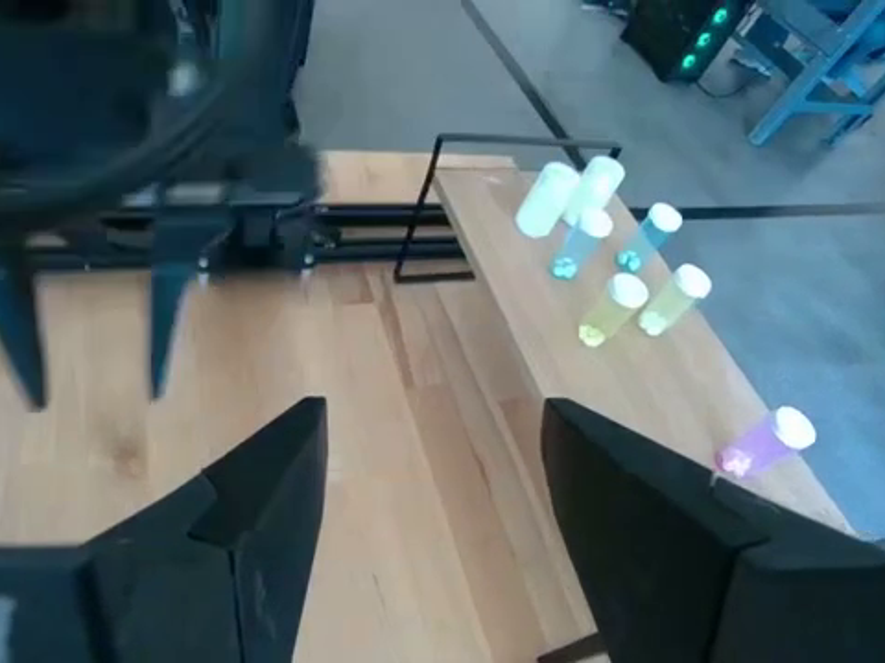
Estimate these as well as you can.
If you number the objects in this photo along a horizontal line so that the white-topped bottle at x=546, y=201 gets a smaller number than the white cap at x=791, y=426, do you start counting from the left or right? Left.
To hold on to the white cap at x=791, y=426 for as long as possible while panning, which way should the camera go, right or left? Right.
